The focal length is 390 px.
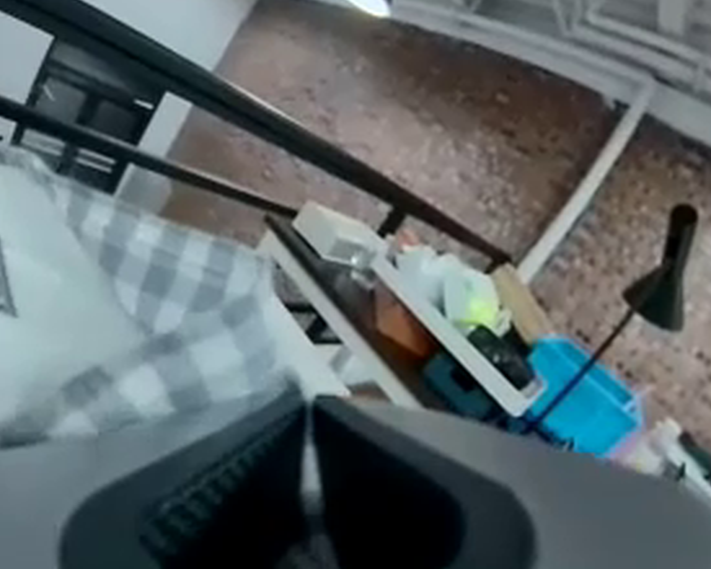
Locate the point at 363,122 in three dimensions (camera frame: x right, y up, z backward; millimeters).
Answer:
(97, 1573, -3596)

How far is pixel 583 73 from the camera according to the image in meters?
2.42

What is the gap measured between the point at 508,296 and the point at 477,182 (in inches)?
82.09

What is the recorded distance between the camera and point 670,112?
81.67 inches

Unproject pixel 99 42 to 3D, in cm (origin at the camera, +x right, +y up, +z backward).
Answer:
(-45.2, 41.3, -51.3)

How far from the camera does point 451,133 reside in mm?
3055

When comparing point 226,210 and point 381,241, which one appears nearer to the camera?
point 381,241

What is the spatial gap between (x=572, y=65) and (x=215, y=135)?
4558mm

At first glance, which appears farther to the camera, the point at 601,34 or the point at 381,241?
the point at 601,34

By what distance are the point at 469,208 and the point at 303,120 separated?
2250mm

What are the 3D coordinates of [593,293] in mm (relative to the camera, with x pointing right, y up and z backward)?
(1535, -102, -2383)

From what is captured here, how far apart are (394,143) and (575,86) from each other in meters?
1.58

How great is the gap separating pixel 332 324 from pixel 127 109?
640.9cm

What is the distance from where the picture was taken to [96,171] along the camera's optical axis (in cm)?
556.2

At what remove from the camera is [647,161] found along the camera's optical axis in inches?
86.84

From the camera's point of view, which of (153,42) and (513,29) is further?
(513,29)

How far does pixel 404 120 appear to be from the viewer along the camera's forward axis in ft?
10.91

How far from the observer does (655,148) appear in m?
2.17

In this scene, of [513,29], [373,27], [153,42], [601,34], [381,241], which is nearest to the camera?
[153,42]

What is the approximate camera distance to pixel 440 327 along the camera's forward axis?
0.67 meters

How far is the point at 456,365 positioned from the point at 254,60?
5.54 meters

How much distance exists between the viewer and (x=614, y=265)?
2.32m

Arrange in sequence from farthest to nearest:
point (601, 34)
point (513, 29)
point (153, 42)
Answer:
1. point (513, 29)
2. point (601, 34)
3. point (153, 42)
